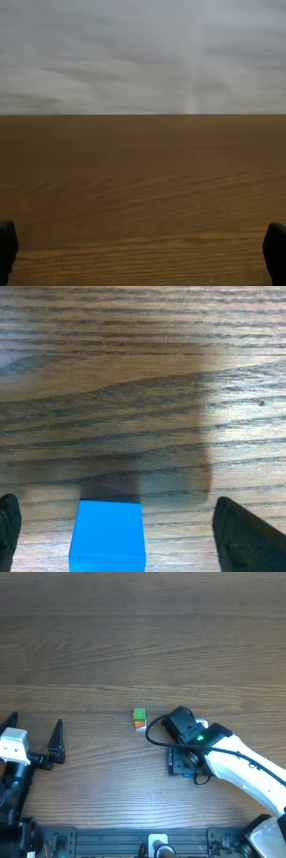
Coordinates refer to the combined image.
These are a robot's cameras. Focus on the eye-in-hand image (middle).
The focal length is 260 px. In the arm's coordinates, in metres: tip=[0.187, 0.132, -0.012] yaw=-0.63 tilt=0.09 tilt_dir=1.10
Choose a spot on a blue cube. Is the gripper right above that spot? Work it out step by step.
Blue cube: pixel (107, 539)
Going straight down, the gripper lands at: (113, 511)
Gap right in the picture ≈ -0.001 m
Gap up in the picture ≈ -0.003 m
Picture right, in the arm's axes = (cos(yaw), sin(yaw)) = (cos(-0.63), sin(-0.63)) = (0.808, -0.589)
Picture up, in the arm's axes = (-sin(yaw), cos(yaw)) = (0.589, 0.808)
Move = gap right × picture right + gap up × picture up = -0.001 × (0.808, -0.589) + (-0.003) × (0.589, 0.808) = (-0.003, -0.002) m
New position = tip + move = (0.187, 0.132) + (-0.003, -0.002) = (0.184, 0.130) m
Length of the move = √((-0.003)² + (-0.002)²) = 0.004 m
Lined up (within 0.02 m)? 0.004 < 0.02, so yes
